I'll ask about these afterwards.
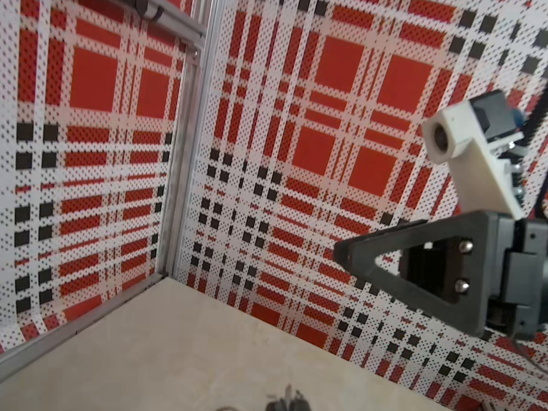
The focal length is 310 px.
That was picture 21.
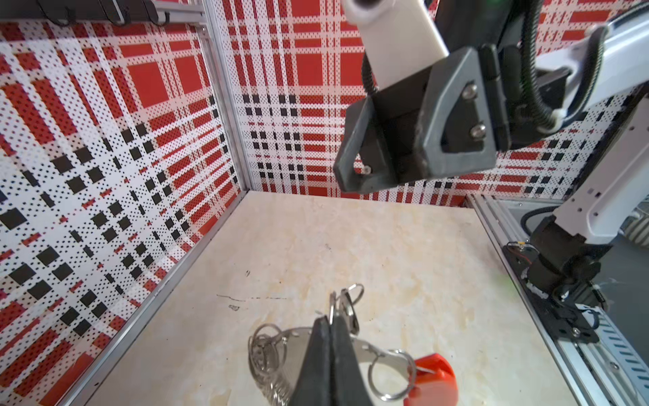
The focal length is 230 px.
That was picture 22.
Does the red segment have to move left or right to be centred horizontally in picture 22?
right
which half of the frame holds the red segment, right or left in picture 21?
right
